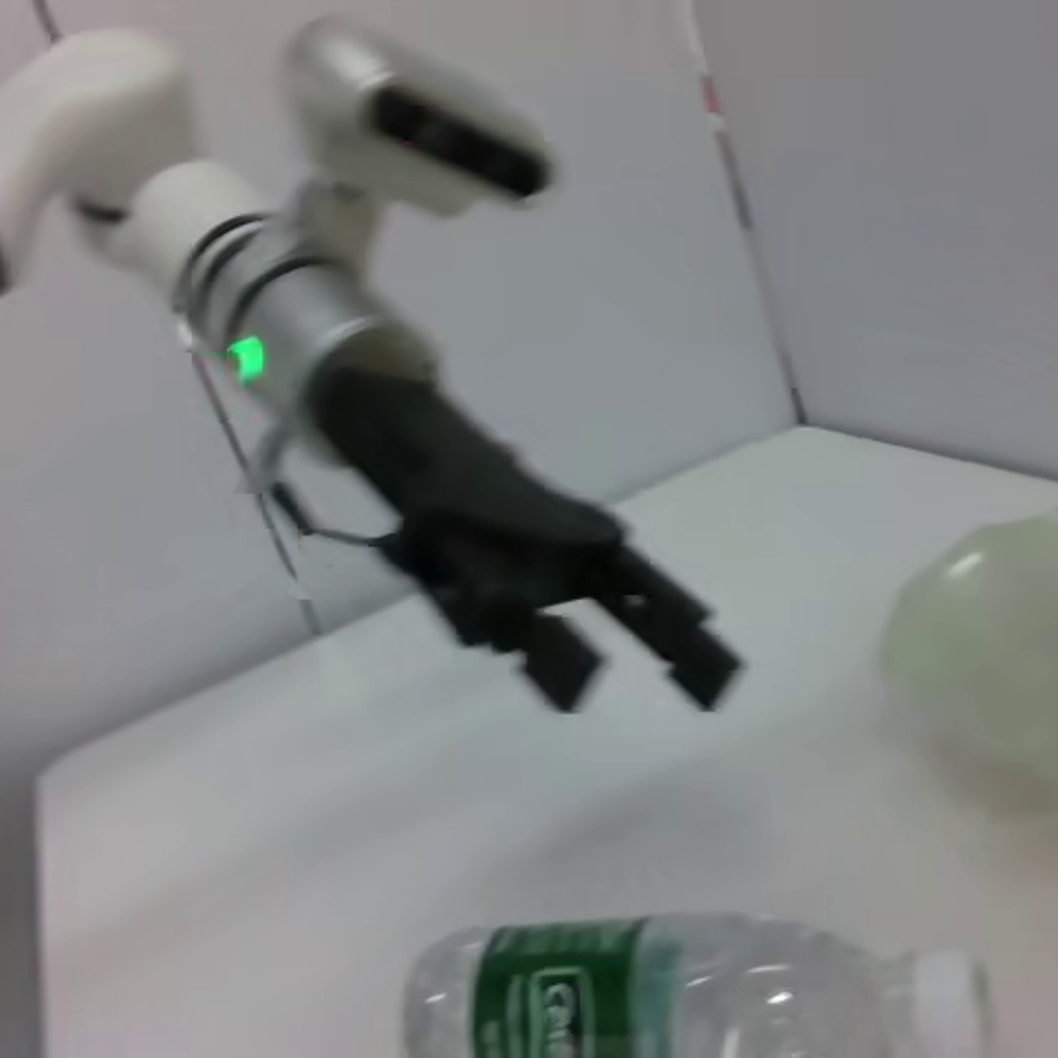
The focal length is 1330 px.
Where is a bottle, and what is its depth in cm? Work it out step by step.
Pixel: (673, 986)
Opposite edges: (408, 986), (986, 986)
Span in the image = 986 - 408 = 578 px
True span: about 18.6 cm
Distance from the camera = focal length * true span / span in the image = 1330 * 18.6 / 578 = 42.8 cm
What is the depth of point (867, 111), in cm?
78.9
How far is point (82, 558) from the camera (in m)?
0.879
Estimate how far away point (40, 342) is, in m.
0.840
